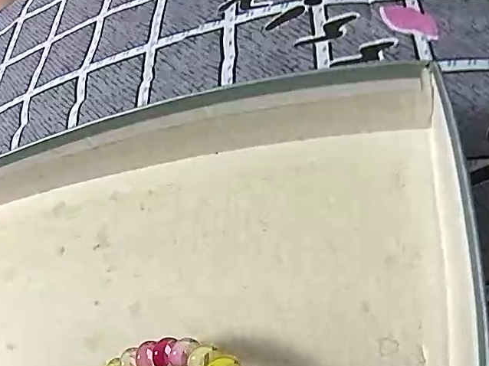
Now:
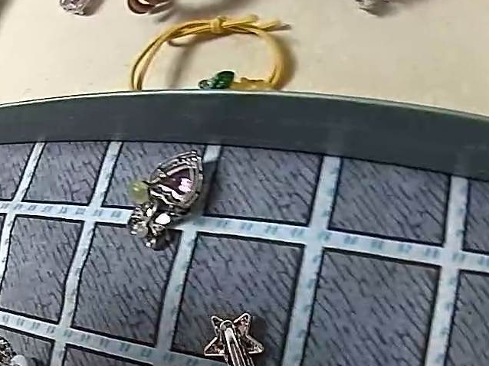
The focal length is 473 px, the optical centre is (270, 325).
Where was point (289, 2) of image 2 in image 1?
out of view
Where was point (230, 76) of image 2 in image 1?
out of view
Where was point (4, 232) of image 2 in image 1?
out of view
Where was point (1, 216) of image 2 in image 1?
out of view
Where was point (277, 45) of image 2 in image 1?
out of view
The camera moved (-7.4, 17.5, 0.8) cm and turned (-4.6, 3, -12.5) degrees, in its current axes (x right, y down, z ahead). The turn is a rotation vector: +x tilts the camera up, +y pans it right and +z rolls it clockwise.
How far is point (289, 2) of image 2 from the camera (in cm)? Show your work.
In image 1: out of view, so can't triangulate
Estimated depth ≈ 14.7 cm
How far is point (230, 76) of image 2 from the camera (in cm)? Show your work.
In image 1: out of view, so can't triangulate
Estimated depth ≈ 13.4 cm
